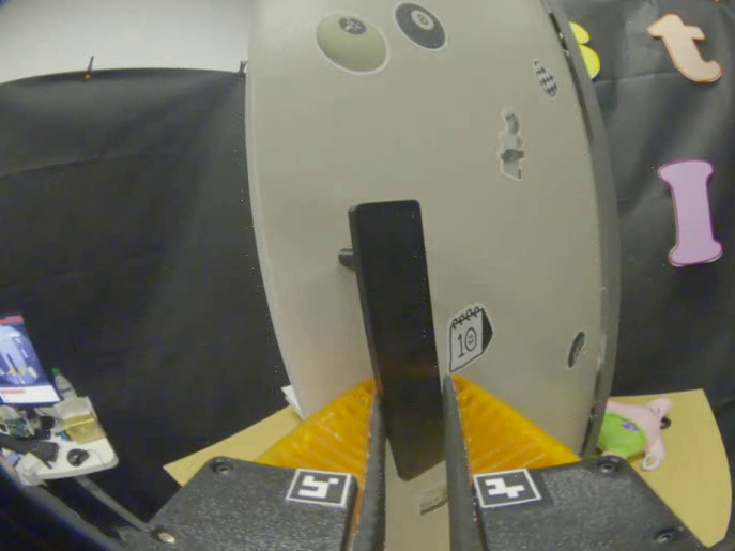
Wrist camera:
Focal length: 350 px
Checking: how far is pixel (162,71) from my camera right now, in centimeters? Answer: 87.7cm
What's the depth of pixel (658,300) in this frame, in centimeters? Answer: 65.5cm
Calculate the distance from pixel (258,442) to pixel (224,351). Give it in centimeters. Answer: 46.5cm
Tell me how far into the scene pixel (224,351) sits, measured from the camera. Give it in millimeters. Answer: 1144mm
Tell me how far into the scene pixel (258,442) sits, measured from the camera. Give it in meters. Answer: 0.780m
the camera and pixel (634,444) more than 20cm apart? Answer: yes
